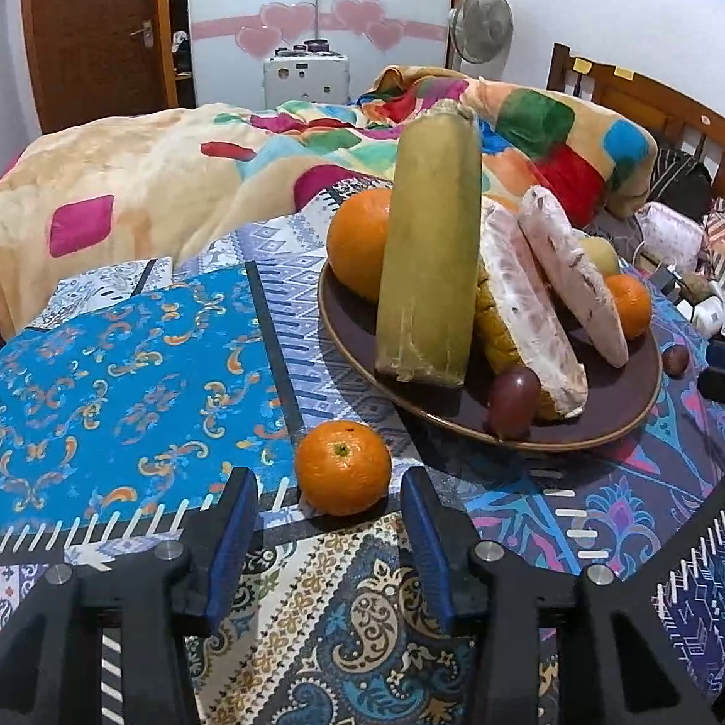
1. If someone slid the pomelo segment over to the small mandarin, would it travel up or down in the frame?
Down.
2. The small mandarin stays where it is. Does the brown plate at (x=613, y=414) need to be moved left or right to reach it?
Left.
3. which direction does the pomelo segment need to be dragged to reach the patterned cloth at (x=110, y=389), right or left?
Left.
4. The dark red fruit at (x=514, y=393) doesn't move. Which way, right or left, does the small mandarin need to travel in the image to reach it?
Right.
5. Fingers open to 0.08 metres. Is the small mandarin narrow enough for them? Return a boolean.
True
